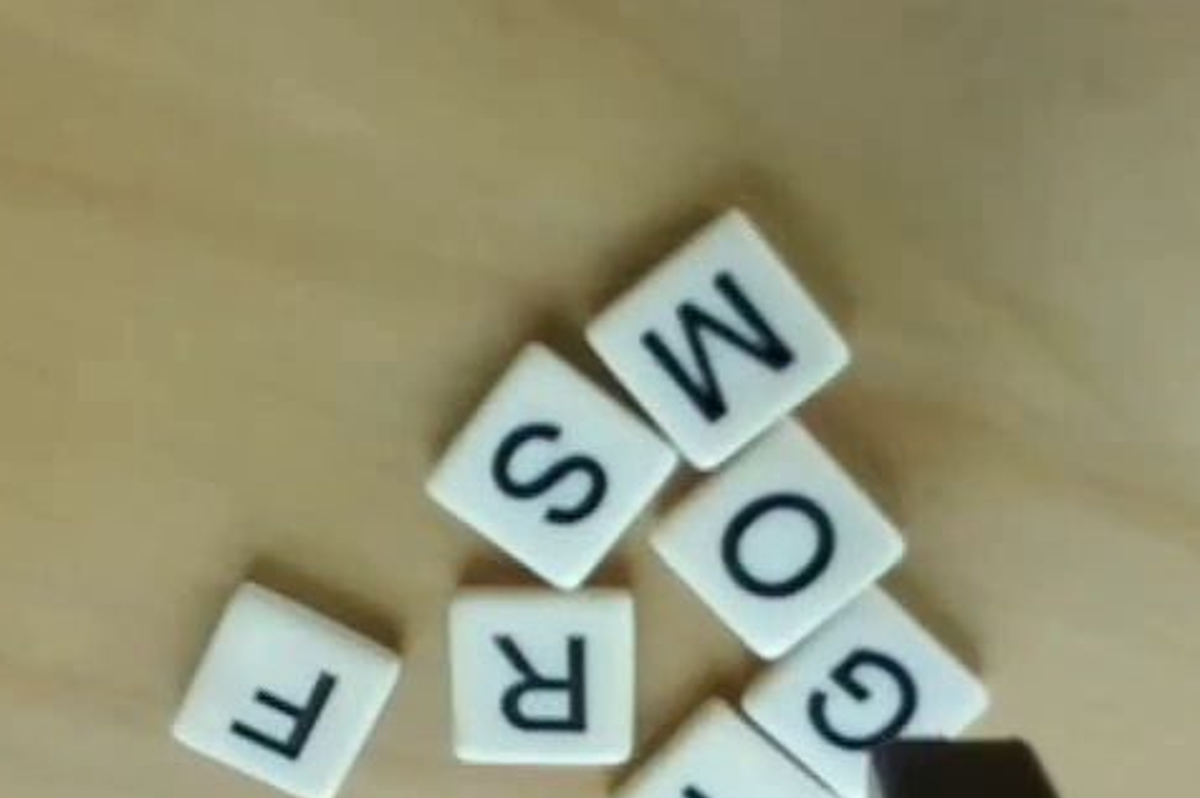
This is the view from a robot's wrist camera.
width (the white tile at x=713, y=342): 19 mm
